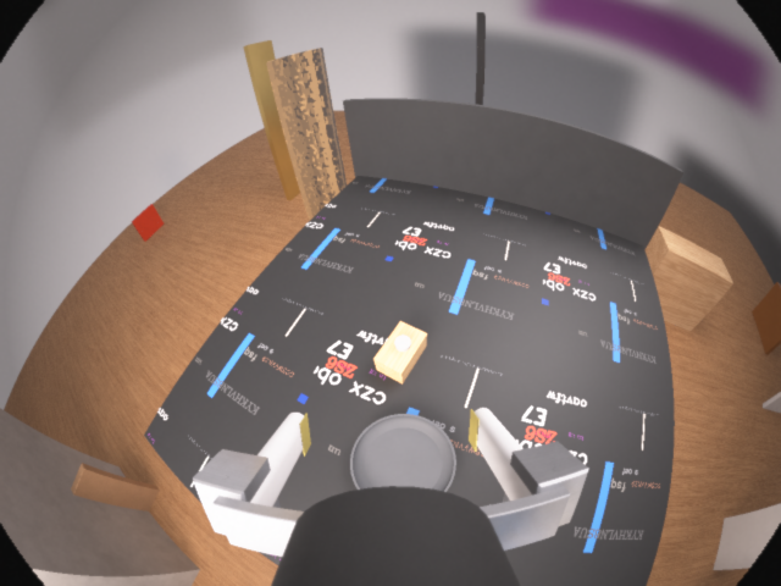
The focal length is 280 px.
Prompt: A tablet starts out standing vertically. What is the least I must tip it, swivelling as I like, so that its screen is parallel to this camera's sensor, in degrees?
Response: 50 degrees

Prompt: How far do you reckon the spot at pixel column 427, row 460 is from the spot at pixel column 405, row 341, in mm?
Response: 173 mm

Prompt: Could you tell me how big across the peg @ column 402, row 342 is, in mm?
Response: 23 mm

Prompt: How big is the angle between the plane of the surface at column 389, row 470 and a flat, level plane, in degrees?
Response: 0 degrees

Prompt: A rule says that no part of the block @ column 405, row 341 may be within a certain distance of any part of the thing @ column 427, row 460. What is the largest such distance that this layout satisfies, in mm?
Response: 53 mm

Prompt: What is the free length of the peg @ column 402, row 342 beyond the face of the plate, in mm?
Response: 8 mm

